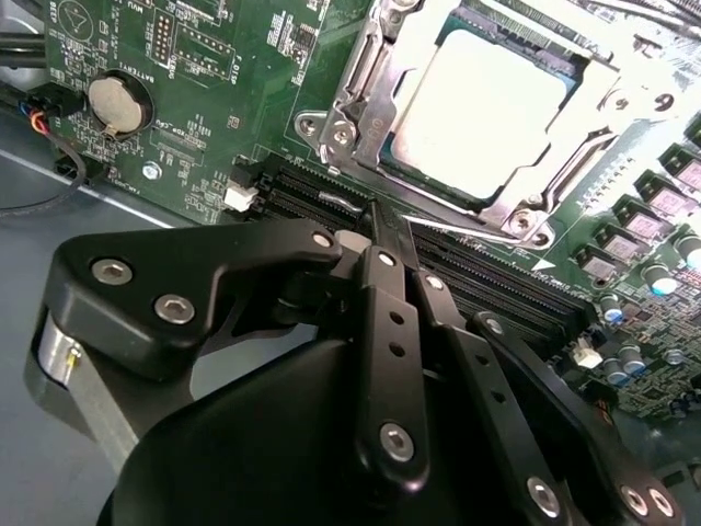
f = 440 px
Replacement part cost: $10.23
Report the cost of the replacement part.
$10.23
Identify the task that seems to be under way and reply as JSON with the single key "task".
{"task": "working on a computer motherboard, apparently handling a memory module at the RAM slots"}
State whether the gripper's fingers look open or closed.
Closed or nearly closed
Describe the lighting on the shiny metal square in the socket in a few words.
Bright, with overexposed glare
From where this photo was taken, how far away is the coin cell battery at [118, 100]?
I'd say 154 mm.
